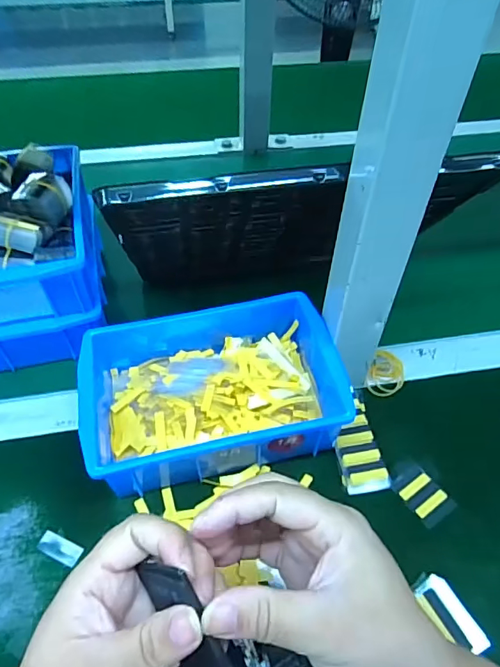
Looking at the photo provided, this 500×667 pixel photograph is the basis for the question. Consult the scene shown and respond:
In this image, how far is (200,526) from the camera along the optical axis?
8.32 inches

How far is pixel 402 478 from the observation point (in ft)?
1.247

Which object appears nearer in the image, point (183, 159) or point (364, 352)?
point (364, 352)

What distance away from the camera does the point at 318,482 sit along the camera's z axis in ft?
1.241

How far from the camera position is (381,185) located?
0.270 m

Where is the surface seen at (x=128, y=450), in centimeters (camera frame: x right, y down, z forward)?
(-9.7, 9.3, 37.4)

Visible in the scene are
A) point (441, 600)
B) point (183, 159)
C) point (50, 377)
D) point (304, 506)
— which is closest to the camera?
point (304, 506)

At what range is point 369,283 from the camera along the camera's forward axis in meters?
0.334

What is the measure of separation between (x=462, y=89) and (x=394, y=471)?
0.280 meters

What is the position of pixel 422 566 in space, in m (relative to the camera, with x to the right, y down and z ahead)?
(0.125, 0.168, 0.338)

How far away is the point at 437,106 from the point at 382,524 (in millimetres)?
286

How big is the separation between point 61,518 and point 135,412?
3.79 inches

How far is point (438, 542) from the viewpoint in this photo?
350 mm

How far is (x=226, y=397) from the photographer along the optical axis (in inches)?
15.59

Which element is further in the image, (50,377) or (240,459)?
(50,377)

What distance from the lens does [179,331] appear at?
16.92 inches

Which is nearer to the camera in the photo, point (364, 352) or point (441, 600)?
point (441, 600)

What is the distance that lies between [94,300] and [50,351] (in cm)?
6.9

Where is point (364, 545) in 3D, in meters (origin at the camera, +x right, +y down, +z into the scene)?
(0.051, 0.095, 0.209)

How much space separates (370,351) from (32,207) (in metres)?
0.321

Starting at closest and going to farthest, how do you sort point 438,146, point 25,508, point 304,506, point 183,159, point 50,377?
point 304,506 → point 438,146 → point 25,508 → point 50,377 → point 183,159

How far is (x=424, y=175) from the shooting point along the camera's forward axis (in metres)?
0.267

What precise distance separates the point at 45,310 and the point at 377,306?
0.911ft
